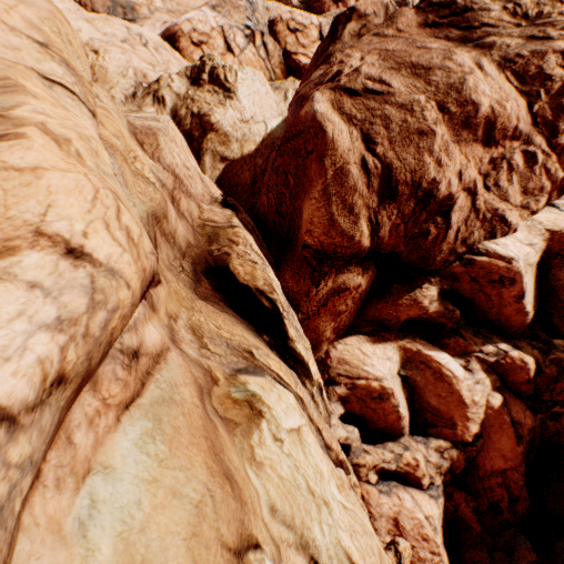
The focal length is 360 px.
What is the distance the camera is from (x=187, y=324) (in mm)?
8821

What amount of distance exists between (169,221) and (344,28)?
606 inches

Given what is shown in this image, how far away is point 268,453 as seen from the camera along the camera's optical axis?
22.2 feet

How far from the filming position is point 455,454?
42.3 ft

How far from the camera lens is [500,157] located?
13.9 metres

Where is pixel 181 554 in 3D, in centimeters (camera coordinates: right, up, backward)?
(-119, -323, -430)

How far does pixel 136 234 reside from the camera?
4662 millimetres

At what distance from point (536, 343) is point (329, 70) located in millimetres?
13818

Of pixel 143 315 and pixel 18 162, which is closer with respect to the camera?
pixel 18 162

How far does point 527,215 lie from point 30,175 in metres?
16.6

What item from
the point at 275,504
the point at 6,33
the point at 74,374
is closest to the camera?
the point at 74,374

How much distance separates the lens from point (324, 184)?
42.8 ft

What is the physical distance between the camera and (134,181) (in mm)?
10920

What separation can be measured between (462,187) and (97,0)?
52571mm

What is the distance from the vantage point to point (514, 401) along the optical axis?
1293 cm

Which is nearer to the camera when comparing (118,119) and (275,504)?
(275,504)

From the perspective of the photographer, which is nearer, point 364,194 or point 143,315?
point 143,315

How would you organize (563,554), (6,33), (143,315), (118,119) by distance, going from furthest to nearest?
(563,554), (118,119), (6,33), (143,315)

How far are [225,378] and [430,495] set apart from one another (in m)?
9.48

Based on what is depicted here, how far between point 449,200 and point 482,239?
221cm

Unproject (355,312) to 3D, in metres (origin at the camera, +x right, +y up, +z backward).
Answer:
(3.11, -1.28, -15.01)

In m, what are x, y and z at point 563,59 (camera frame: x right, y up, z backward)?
(11.06, 8.76, -13.71)

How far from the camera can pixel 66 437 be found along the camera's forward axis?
4249mm
